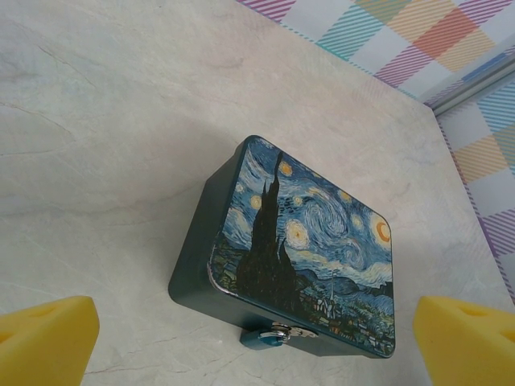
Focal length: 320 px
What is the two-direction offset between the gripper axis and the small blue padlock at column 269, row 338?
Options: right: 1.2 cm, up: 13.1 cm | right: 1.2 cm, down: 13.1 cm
right: 1.2 cm, down: 13.1 cm
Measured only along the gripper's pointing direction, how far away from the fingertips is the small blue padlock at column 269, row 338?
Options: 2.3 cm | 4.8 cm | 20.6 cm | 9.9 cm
9.9 cm
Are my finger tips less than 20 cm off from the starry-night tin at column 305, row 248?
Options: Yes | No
Yes
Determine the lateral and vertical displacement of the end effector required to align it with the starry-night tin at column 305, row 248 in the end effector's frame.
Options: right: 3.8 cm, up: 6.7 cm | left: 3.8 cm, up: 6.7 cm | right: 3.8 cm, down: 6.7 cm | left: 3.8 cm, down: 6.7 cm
right: 3.8 cm, down: 6.7 cm
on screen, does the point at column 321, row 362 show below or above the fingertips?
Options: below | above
below
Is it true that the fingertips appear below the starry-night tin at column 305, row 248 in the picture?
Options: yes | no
yes
